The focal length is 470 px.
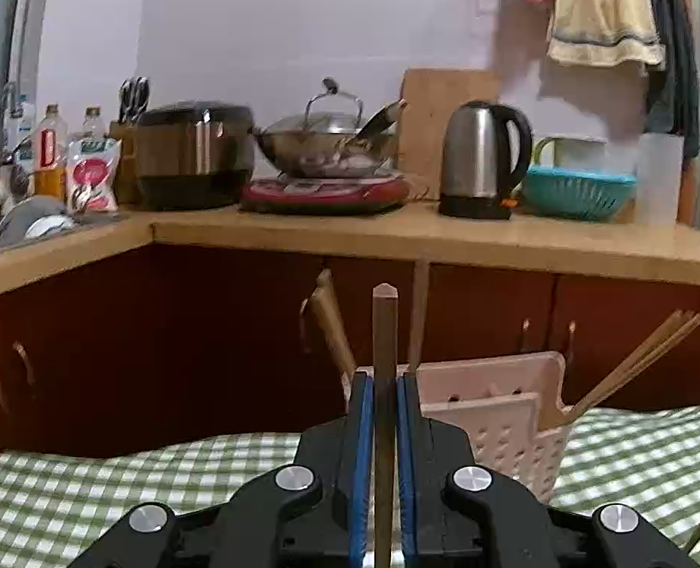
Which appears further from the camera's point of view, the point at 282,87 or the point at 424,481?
the point at 282,87

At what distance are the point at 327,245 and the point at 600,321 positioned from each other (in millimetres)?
450

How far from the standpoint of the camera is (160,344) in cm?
89.6

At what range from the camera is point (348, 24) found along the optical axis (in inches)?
46.58

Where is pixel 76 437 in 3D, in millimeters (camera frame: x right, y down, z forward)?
(-460, 256, 656)

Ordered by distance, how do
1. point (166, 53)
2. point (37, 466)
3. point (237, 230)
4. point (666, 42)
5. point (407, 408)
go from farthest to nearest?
point (166, 53) > point (666, 42) > point (237, 230) > point (37, 466) > point (407, 408)

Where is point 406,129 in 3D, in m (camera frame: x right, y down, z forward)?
(0.145, -0.403, 1.173)

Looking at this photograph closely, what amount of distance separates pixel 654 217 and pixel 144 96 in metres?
1.28

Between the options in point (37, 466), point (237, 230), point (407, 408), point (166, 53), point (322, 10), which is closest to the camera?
point (407, 408)

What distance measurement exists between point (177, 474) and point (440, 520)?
1.448ft

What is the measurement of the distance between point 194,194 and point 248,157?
16.6 cm

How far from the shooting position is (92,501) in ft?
1.23

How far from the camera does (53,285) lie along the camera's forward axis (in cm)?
62.0

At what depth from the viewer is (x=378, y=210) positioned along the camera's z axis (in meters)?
0.91

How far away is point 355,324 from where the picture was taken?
0.77m

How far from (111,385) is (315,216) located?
491 millimetres

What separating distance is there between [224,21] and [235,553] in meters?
1.54

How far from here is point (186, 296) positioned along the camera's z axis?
0.86 metres

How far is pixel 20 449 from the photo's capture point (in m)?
0.53

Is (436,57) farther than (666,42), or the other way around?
(436,57)

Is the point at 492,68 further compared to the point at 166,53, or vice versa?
the point at 166,53

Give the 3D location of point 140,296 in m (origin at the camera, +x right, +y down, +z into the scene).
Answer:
(-0.400, 0.025, 0.832)

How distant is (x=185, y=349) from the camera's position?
90.0cm
